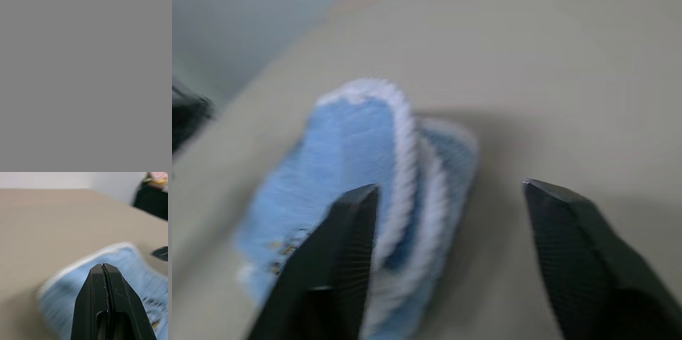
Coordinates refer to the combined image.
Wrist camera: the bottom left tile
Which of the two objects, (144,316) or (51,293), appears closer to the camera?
(144,316)

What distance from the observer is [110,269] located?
82 millimetres

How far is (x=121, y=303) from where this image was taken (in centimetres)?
6.1

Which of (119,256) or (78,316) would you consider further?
(119,256)

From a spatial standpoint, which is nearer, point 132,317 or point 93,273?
point 132,317

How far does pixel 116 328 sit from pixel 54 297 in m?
0.103

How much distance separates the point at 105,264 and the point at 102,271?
1.2cm

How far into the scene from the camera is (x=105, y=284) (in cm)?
7.2

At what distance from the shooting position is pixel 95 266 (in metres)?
0.089

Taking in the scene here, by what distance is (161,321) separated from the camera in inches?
6.70

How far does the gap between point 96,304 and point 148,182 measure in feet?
4.028

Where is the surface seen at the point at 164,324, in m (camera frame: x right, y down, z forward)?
(0.102, 0.087, 0.168)

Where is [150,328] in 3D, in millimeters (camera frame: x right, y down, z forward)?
(26, 29, 53)

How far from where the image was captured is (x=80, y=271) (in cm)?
16.7

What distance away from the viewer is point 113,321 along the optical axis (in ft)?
0.197

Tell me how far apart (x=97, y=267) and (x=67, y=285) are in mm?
74

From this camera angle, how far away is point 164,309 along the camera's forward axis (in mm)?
184
